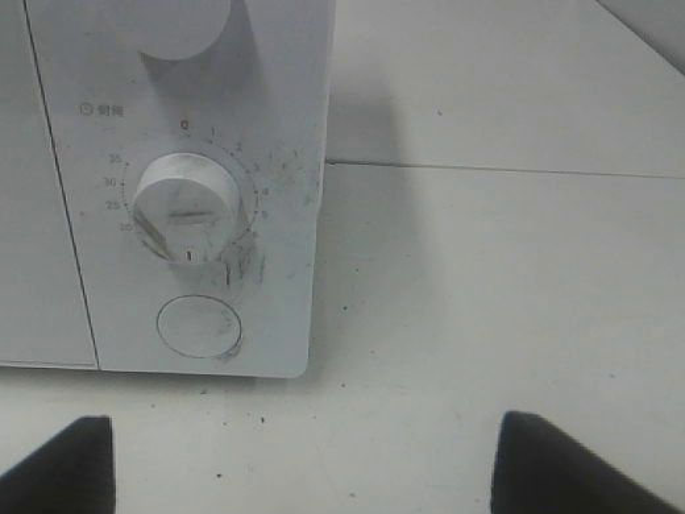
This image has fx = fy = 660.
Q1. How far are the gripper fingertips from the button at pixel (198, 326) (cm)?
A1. I'd put it at 16.8 cm.

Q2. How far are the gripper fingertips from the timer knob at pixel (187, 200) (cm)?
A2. I'd put it at 12.9 cm.

